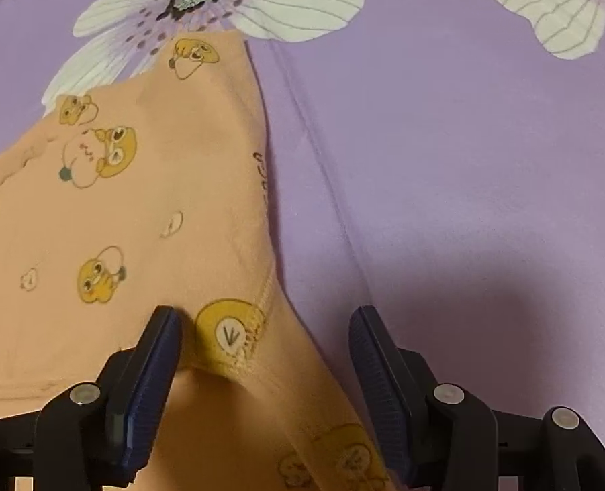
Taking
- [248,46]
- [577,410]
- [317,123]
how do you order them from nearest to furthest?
[577,410], [317,123], [248,46]

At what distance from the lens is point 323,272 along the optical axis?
0.142 metres

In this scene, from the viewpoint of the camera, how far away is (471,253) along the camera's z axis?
0.434 feet

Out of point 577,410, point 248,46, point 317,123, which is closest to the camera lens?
point 577,410

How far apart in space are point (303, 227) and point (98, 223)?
95 mm

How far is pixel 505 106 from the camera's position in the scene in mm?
149

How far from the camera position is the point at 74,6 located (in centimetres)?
28.7

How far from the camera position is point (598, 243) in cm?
12.1

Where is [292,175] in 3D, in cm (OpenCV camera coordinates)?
(-0.4, -2.7, 16.0)

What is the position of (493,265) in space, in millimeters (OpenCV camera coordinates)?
(64, 8, 129)

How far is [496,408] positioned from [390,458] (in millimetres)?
56

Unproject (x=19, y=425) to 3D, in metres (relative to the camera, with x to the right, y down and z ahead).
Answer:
(-0.059, 0.040, 0.067)

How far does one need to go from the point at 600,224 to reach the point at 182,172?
16.5cm

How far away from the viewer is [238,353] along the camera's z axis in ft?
0.425

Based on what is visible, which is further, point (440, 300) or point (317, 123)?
point (317, 123)

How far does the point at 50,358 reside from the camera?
0.150 m

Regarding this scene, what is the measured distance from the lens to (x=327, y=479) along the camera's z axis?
107 mm

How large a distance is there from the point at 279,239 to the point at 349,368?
5.3cm

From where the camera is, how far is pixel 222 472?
11.8 cm

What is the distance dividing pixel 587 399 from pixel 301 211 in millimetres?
123

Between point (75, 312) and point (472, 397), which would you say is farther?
point (75, 312)

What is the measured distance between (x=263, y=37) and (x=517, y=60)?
129 millimetres

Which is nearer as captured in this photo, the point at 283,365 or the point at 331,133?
the point at 283,365
